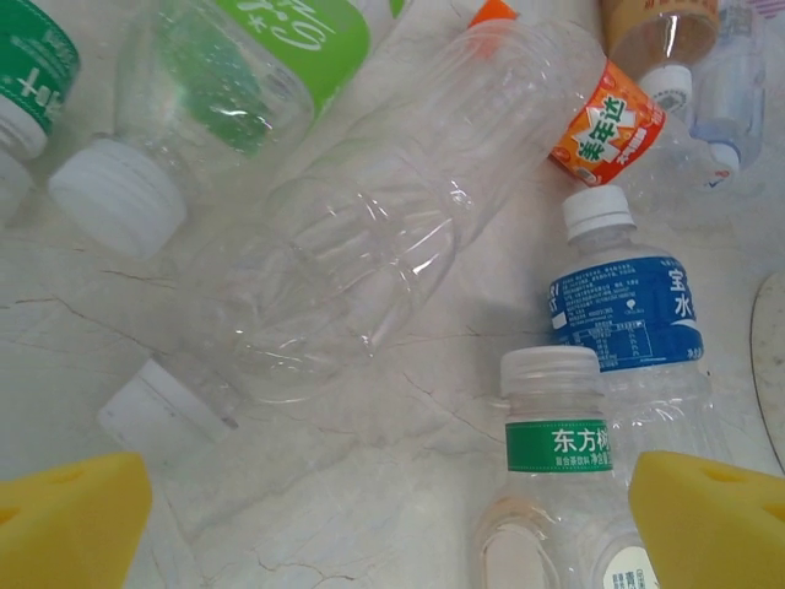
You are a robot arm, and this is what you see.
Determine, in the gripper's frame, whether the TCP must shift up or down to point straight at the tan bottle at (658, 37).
up

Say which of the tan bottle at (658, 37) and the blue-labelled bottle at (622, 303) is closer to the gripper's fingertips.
blue-labelled bottle

